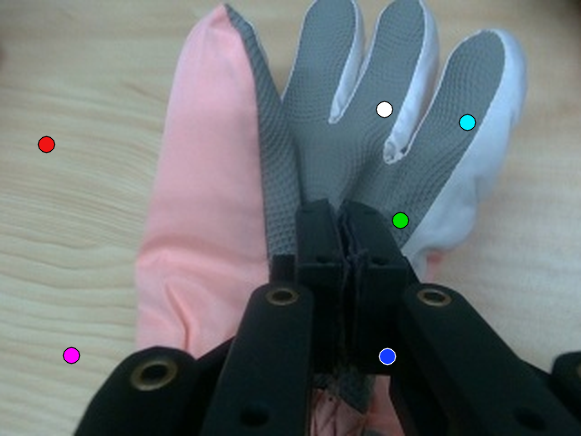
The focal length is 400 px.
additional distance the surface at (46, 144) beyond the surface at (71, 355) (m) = 0.057
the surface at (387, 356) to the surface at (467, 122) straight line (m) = 0.067
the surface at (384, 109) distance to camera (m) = 0.134
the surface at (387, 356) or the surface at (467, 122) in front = surface at (387, 356)
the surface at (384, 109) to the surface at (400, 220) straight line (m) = 0.045
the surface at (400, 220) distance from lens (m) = 0.109
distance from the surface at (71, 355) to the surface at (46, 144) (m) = 0.120
